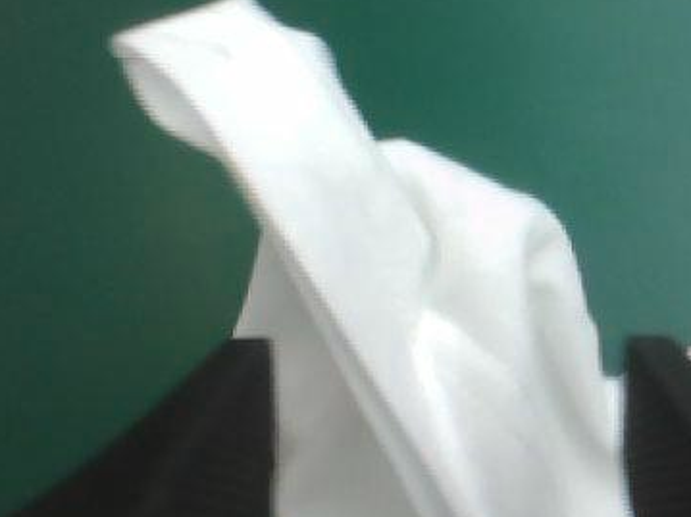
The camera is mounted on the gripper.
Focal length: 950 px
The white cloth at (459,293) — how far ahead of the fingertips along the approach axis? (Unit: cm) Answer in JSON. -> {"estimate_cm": 9.5}
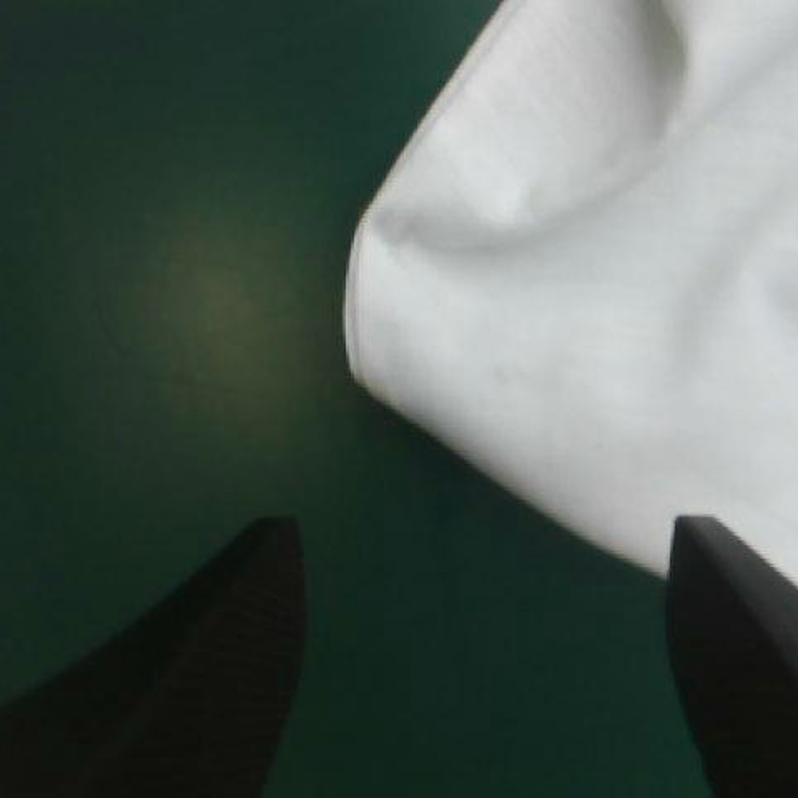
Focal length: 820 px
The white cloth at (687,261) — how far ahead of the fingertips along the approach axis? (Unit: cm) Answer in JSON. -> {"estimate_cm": 6.6}
